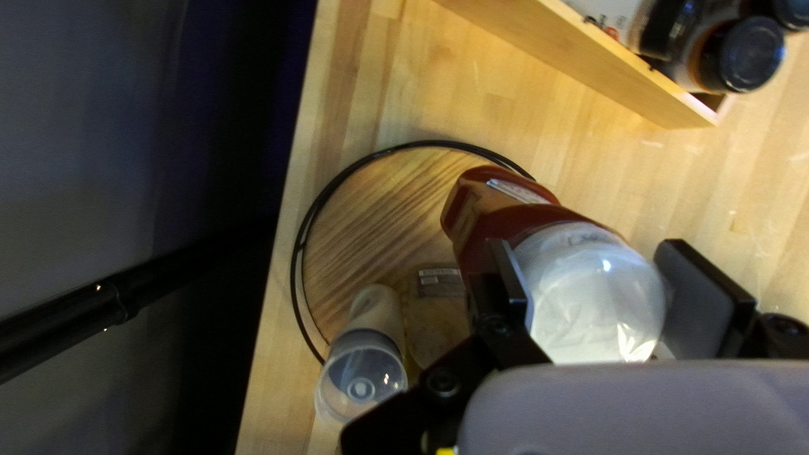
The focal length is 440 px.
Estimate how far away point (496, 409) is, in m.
0.074
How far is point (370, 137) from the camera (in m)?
0.398
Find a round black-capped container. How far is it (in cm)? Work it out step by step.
Pixel: (743, 52)
Opposite edges: (700, 54), (784, 54)
Size in the image = 784 - 700 = 84 px
True size ≈ 4.9 cm
Distance = focal length × true size / size in the image = 440 × 4.9 / 84 = 25.7 cm
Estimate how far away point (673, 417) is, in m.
0.070
